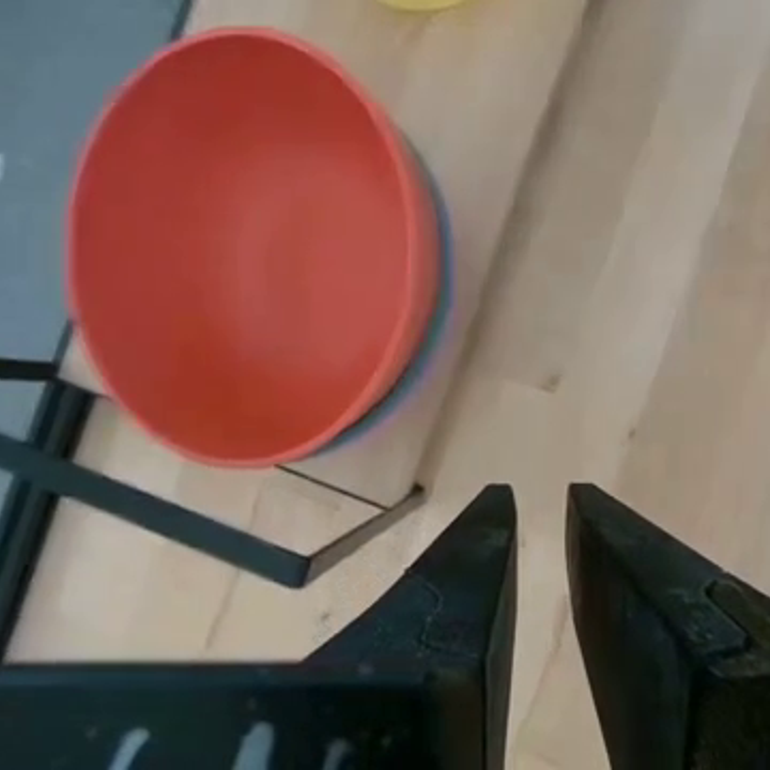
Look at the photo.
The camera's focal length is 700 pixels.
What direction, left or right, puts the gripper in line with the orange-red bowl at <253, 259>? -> To grasp the orange-red bowl at <253, 259>, the jaws have to slide left.
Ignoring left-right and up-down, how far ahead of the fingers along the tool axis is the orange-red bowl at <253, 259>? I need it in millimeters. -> Moving straight along its axis, the tool tip reaches the level of the orange-red bowl at <253, 259> after 216mm.
